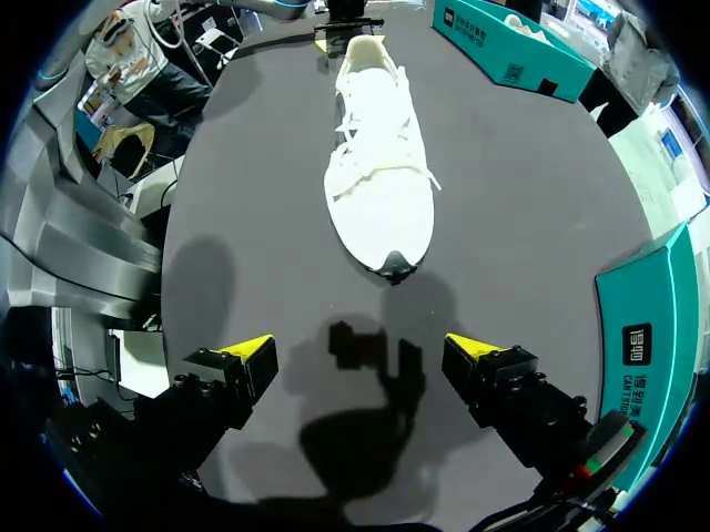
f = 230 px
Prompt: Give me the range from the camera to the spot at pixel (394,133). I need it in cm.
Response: About 20 cm

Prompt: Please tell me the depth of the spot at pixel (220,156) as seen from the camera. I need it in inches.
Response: About 12 in

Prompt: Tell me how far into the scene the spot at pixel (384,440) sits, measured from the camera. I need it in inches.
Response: About 7 in

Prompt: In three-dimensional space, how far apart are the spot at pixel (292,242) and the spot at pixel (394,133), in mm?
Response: About 156 mm

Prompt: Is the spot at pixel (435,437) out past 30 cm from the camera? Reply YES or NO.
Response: NO

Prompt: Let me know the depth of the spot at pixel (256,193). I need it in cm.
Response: About 28 cm

